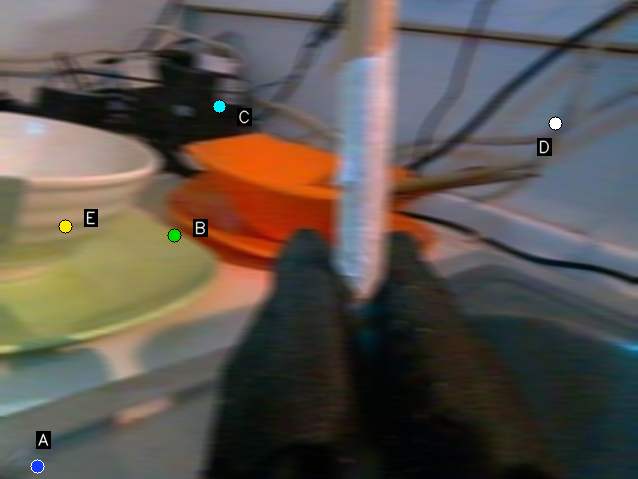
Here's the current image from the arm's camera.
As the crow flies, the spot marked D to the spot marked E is 15.6 in.
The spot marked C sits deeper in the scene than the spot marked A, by 19.3 in.
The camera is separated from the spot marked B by 13.0 in.
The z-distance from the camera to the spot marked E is 8.8 in.
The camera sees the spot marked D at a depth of 17.1 in.
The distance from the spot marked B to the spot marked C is 14.3 in.
